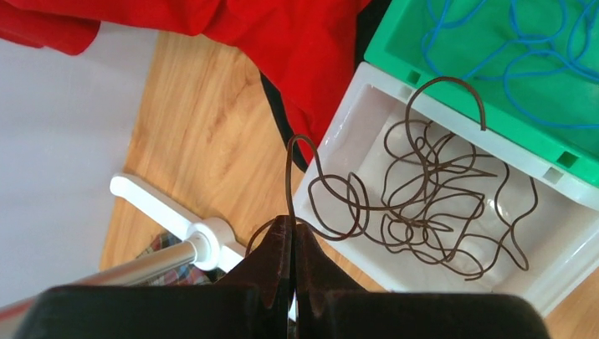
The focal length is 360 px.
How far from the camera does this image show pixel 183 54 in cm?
42.4

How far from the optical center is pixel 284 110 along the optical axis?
348 mm

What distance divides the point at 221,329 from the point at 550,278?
0.252 m

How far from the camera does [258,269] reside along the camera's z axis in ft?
0.298

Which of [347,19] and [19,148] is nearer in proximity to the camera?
[347,19]

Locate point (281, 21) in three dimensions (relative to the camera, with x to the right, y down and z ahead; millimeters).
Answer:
(-15, -119, 294)

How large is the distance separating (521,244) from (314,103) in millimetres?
187

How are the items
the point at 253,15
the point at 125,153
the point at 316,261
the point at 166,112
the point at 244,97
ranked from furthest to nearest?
the point at 125,153 → the point at 166,112 → the point at 244,97 → the point at 253,15 → the point at 316,261

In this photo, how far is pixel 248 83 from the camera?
1.243 feet

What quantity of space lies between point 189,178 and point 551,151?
1.226 ft

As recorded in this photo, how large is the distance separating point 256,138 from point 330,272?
303mm

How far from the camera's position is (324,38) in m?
0.280

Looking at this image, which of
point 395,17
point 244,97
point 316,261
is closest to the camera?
point 316,261

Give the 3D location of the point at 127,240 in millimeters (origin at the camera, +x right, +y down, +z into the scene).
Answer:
(-260, 108, 537)

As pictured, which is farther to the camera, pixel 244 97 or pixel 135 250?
pixel 135 250

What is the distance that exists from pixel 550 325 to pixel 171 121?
16.88 inches

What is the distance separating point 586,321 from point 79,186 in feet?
1.822

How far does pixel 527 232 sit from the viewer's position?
0.258m

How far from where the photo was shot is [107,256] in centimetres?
57.5

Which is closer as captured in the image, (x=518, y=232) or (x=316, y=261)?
(x=316, y=261)

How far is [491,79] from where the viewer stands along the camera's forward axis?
258mm

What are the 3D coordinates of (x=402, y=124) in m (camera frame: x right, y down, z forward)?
(0.084, -0.037, 0.298)

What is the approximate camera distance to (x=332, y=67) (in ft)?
0.938
